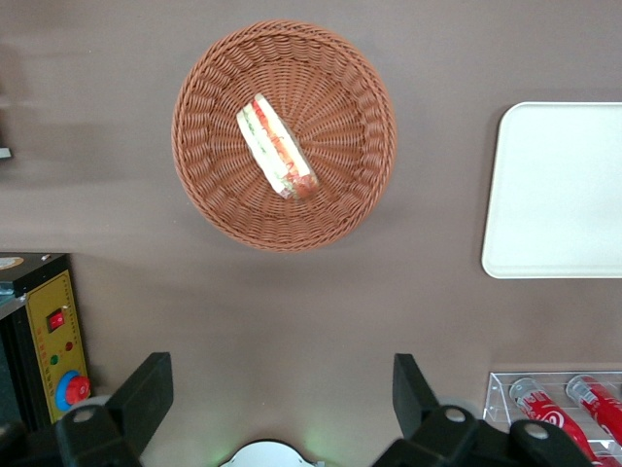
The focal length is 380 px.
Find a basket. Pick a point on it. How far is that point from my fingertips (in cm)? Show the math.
Where the fingertips would meet: at (285, 359), depth ≈ 16.3 cm
Basket: at (209, 82), depth ≈ 48.8 cm
Ahead = object depth − fingertip depth = 48.8 − 16.3 = 32.5 cm
Right of the fingertips ≈ -12.3 cm
Down from the fingertips ≈ -25.6 cm
Total distance = √(ahead² + right² + down²) = √(32.5² + (-12.3)² + (-25.6)²) = 43.2 cm
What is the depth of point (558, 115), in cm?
53.5
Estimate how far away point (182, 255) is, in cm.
59.2
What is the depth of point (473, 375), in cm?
66.0
